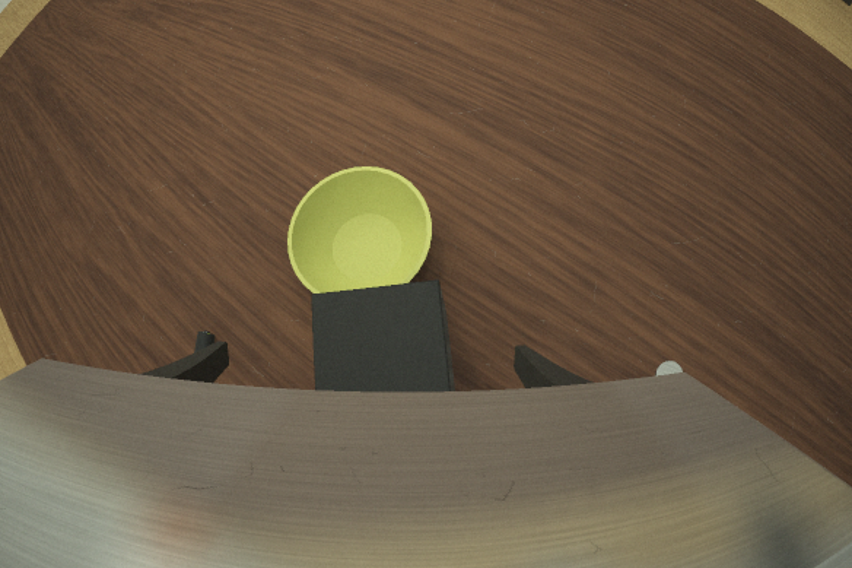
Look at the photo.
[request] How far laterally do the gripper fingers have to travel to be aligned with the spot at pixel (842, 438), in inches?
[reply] 14.9in to the right, more or less.
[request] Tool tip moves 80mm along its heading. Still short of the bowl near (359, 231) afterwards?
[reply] Yes
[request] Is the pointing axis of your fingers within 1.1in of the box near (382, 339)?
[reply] Yes
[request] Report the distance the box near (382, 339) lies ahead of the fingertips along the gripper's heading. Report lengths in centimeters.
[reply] The box near (382, 339) is 7.0cm ahead.
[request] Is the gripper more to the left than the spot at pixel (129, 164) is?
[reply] No
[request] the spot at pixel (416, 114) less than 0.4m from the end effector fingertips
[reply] Yes
